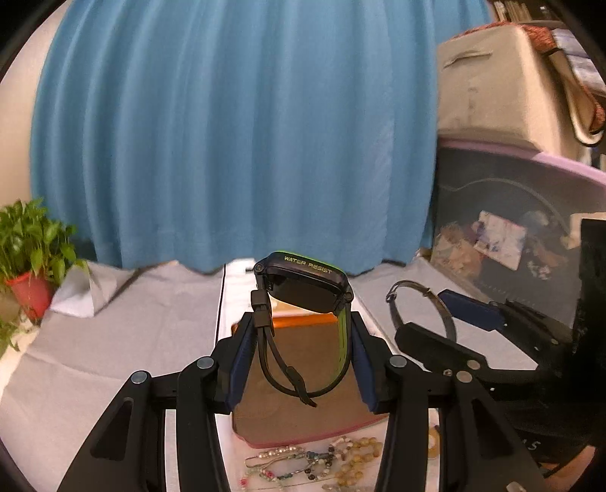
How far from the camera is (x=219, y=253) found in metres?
0.593

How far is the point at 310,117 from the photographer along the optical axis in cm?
46.6

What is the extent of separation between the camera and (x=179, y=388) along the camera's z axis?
0.061 m

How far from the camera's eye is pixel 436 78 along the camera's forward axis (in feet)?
1.441

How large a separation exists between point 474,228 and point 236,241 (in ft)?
2.231

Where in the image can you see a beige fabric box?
(492, 83)

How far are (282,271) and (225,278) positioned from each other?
0.520 meters

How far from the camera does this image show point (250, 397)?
0.950 feet

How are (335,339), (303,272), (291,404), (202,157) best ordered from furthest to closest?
(202,157), (335,339), (291,404), (303,272)

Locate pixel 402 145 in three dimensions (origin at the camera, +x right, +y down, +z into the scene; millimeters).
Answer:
(280, -307, 549)

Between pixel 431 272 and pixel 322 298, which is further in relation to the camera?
pixel 431 272

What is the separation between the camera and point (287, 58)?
0.381m

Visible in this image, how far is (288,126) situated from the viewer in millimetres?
458

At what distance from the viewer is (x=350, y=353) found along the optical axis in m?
0.103

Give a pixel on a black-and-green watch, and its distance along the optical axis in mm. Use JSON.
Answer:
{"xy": [303, 288], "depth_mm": 118}

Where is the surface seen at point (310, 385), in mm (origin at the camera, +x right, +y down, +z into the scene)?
(14, 198, 320)

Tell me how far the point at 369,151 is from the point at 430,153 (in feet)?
0.700

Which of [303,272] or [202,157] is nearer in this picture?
[303,272]

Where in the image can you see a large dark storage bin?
(511, 235)

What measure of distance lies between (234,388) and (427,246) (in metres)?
0.844
